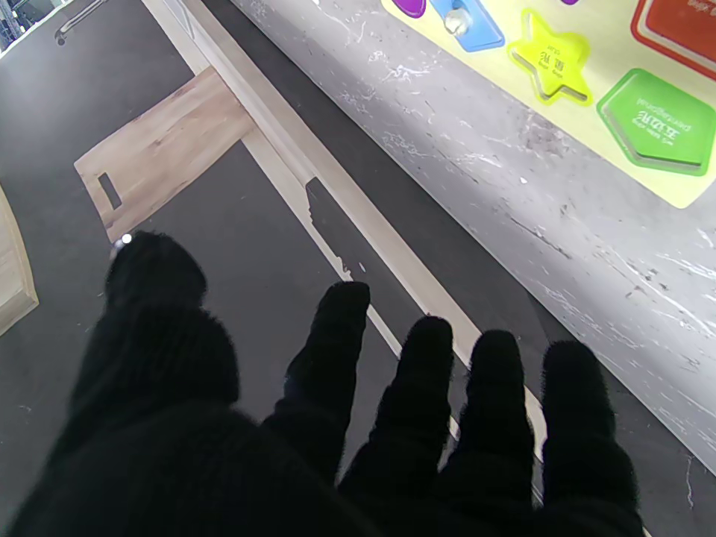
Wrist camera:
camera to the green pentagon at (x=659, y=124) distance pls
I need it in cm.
~16.4 centimeters.
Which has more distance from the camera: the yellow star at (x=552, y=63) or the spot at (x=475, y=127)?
The spot at (x=475, y=127).
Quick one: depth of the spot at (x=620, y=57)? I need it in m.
~0.156 meters.
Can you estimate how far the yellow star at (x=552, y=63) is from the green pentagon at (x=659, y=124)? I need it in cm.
~5.4 centimeters.
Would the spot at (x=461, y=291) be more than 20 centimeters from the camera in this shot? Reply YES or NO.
YES.
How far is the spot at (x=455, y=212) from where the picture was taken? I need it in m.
~0.501 meters.
